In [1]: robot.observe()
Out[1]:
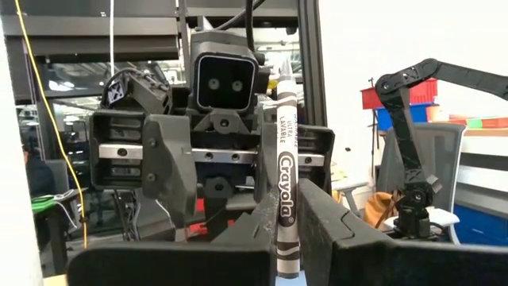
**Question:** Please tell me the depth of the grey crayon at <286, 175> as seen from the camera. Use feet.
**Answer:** 0.3 feet

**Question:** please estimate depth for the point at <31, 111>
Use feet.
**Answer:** 8.7 feet

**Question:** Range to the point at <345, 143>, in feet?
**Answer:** 9.5 feet

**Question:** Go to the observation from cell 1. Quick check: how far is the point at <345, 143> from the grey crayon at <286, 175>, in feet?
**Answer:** 9.7 feet

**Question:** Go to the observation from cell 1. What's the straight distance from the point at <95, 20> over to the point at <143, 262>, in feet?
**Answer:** 10.6 feet

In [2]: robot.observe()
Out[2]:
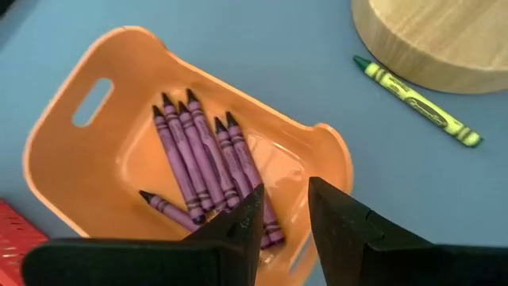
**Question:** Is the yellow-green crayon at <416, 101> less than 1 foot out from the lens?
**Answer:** yes

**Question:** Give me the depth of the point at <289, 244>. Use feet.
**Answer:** 0.5 feet

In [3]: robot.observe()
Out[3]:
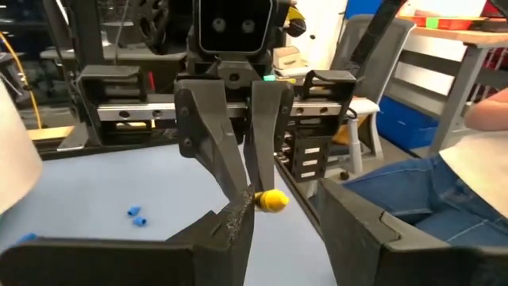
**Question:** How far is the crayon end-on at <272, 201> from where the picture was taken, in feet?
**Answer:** 0.3 feet

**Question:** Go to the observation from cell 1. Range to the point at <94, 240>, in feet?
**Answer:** 8.4 feet

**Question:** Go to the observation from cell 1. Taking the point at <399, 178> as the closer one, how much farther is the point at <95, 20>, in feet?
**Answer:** 3.6 feet

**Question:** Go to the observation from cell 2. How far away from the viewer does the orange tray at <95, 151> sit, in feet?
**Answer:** 0.6 feet

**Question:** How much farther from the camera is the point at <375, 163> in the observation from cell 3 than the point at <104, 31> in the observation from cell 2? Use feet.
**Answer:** 3.7 feet

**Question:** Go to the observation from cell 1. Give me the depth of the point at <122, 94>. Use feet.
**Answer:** 1.5 feet

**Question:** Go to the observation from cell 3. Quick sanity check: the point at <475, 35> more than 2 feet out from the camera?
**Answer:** yes

